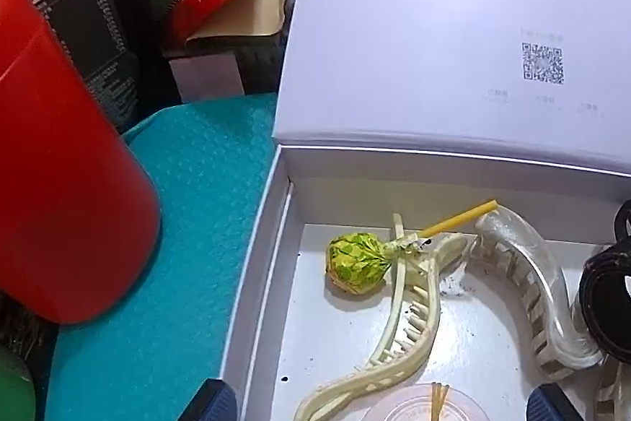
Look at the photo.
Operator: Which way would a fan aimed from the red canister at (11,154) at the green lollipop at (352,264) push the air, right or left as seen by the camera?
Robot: Right
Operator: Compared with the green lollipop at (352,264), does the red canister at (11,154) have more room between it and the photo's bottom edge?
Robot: Yes
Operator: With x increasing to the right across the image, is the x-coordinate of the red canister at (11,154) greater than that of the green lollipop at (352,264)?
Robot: No
